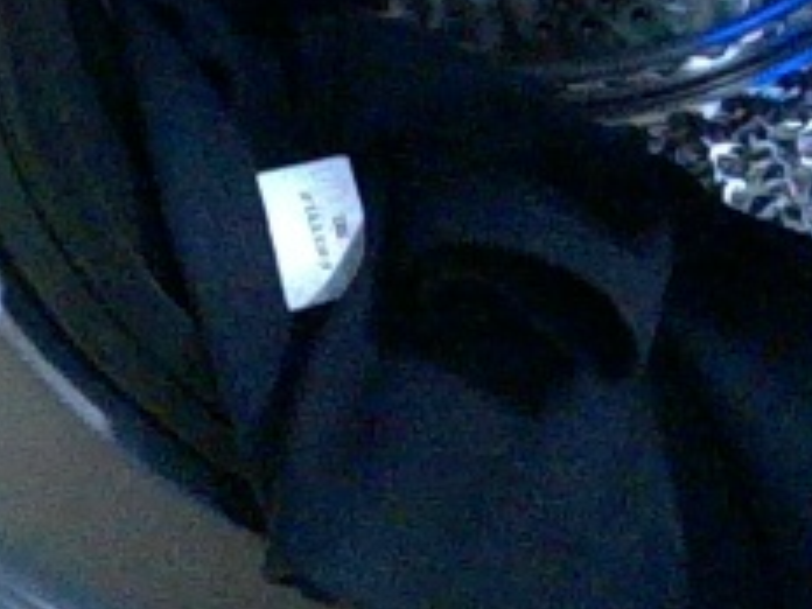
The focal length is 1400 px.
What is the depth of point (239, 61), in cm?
38.5
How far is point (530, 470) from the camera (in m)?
0.336
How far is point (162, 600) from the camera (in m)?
0.385
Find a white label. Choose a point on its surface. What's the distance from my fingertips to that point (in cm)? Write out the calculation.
Where the fingertips would meet: pixel (435, 470), depth ≈ 10.2 cm
White label: pixel (306, 232), depth ≈ 35.6 cm
Forward = object depth − fingertip depth = 35.6 − 10.2 = 25.4 cm
Right of the fingertips ≈ -0.7 cm
Down from the fingertips ≈ -1.4 cm
Straight-line distance = √(forward² + right² + down²) = √(25.4² + (-0.7)² + (-1.4)²) = 25.4 cm
